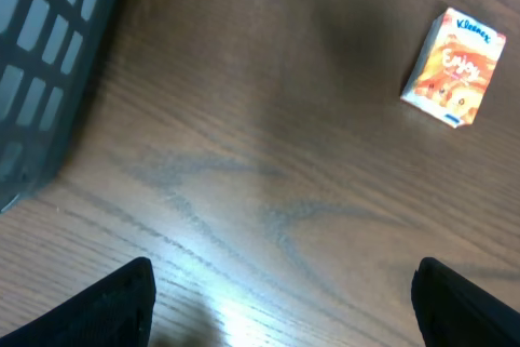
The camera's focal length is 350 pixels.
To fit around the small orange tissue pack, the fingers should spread 5.2cm.
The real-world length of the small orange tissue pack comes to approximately 7.5cm.
